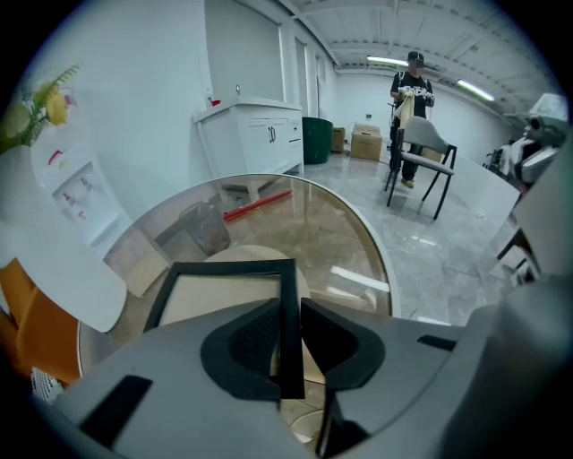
1. How far away does the red stick at (257, 203) sit from the point where this was shot in mm? Roughly is fine. Write numbers in words.
Two hundred twenty-three millimetres.
2. Is the white sink cabinet at (254, 134) less than 490 millimetres away from where the picture was taken? Answer yes or no.
No.
3. Please report the distance between the lens and the surface at (224, 220). (Unit: mm) Roughly is fine. Write numbers in words.
Two hundred seven millimetres.
